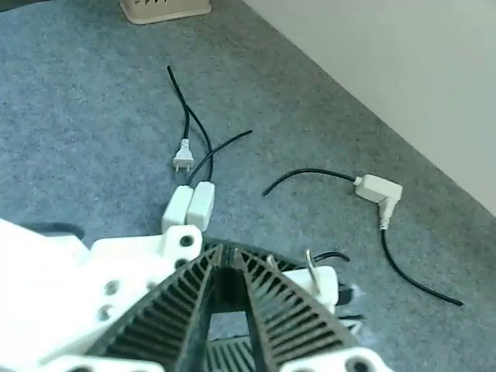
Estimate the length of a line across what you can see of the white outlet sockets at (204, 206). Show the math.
Real size ≈ 2.4 cm
Edges: (190, 202), (212, 209)
Apparent size = √((212 − 190)² + (209 − 202)²) = 23 px
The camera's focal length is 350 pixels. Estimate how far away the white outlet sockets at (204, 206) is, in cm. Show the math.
Depth = focal length × real size / apparent size = 350 × 2.4 / 23 = 36.5 cm
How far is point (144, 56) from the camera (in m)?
0.505
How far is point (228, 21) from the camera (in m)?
0.590
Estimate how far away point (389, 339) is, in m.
0.348
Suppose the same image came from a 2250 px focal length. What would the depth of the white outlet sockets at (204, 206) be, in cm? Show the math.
Depth = focal length × real size / apparent size = 2250 × 2.4 / 23 = 234.8 cm
